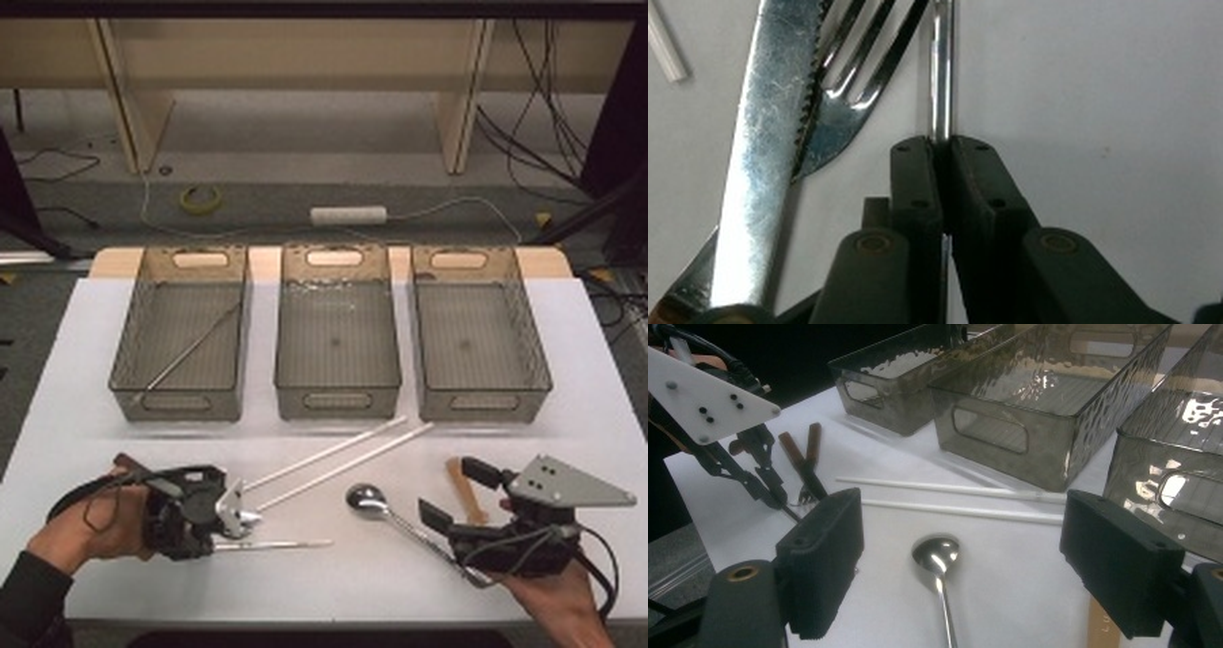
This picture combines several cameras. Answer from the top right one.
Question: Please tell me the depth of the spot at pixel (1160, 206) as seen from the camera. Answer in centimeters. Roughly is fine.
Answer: 11 centimeters.

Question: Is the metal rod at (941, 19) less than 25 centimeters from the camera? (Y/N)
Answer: Y.

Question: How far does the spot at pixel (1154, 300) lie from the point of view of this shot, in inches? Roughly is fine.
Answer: 5 inches.

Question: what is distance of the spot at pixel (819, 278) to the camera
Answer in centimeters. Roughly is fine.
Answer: 12 centimeters.

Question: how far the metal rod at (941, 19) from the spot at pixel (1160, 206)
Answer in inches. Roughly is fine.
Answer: 3 inches.

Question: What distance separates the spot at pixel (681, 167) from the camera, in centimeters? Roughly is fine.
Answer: 11 centimeters.

